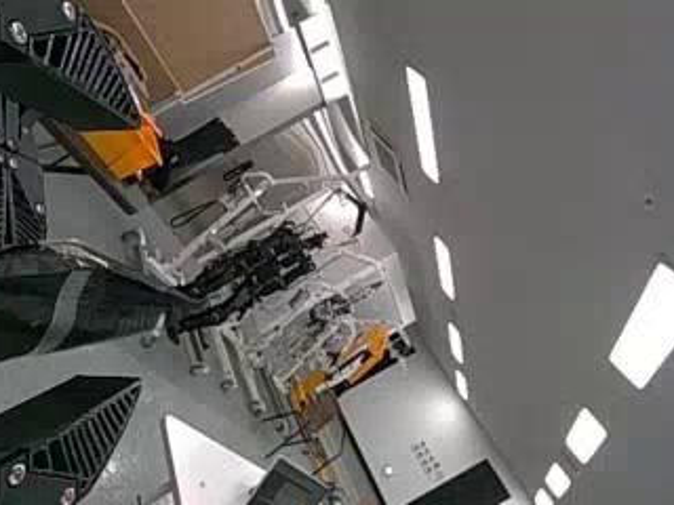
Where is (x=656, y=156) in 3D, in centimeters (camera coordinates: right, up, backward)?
(143.4, 43.3, -214.7)

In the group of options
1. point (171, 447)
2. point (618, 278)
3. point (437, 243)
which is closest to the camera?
point (171, 447)

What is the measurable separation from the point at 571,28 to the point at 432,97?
1.78 metres

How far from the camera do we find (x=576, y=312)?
3.61m

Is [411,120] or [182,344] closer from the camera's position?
[182,344]

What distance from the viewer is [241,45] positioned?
3808mm

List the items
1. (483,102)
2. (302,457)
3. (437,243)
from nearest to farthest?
1. (483,102)
2. (302,457)
3. (437,243)

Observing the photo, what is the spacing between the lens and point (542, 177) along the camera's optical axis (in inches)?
121.36

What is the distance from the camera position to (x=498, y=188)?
12.231 ft

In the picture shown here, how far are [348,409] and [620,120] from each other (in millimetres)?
7134

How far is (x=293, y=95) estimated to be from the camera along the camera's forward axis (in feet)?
18.96

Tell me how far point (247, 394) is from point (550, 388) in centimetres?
313.8

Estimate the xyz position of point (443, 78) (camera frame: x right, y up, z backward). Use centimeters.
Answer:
(82.1, 135.6, -361.2)

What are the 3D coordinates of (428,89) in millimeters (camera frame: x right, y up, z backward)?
(771, 1390, -3935)

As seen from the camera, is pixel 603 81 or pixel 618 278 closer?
pixel 603 81

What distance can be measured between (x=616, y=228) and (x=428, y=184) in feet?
8.49

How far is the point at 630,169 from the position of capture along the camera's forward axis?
2331 mm

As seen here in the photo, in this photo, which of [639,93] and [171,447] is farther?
[639,93]

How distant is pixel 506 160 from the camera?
3.40 m

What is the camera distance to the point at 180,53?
11.957ft

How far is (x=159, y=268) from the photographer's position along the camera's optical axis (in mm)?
3502

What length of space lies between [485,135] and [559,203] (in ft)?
2.55

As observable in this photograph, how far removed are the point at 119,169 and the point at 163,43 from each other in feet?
8.38
